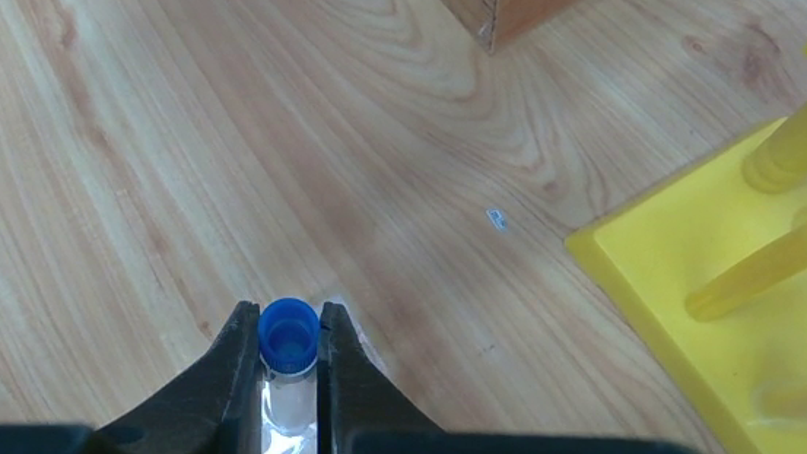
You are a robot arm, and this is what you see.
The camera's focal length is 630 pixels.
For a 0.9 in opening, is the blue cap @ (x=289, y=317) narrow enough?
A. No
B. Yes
B
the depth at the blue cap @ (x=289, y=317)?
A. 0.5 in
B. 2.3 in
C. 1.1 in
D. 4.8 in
D
